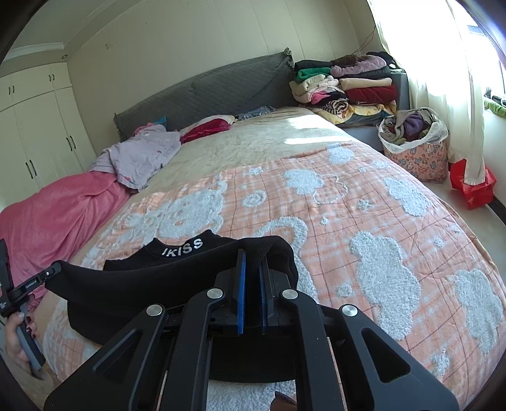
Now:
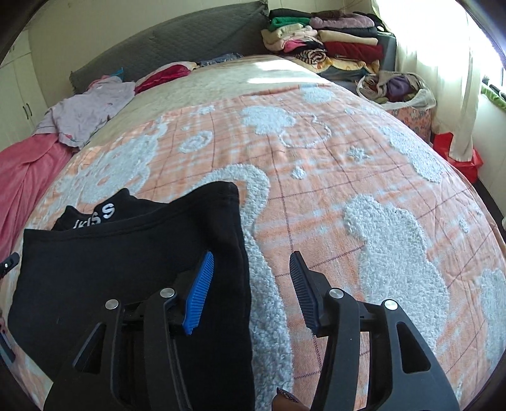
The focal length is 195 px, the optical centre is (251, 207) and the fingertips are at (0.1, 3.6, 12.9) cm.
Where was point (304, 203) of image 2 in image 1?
[327, 239]
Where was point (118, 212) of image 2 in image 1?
[205, 245]
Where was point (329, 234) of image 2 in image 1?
[340, 254]
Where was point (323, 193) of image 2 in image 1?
[339, 232]
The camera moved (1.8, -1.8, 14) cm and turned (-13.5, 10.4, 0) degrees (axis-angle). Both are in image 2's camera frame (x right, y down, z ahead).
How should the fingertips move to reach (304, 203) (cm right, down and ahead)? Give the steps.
Same point in image 1: (327, 239)
Lens distortion: too large to triangulate
Depth ≈ 18.2 cm
Right of the camera = (x - centre x) * depth / focal length = (304 - 251) * 18.2 / 195 = 4.9 cm
Down from the camera = (y - centre y) * depth / focal length = (203 - 207) * 18.2 / 195 = -0.4 cm
From the fingertips = (right, down, depth) - fingertips = (4.9, -0.4, 18.2) - (0.1, 3.6, 12.9) = (4.8, -4.0, 5.3) cm
Would the fingertips close on that exact spot? no
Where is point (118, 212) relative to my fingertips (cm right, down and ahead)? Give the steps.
Same point in image 1: (205, 245)
Lens distortion: too large to triangulate
Depth ≈ 19.6 cm
Right of the camera ≈ -16.2 cm
Down from the camera ≈ 0.6 cm
From the fingertips = (right, down, depth) - fingertips = (-16.2, 0.6, 19.6) - (0.1, 3.6, 12.9) = (-16.3, -3.0, 6.7) cm
Would the fingertips close on that exact spot? no
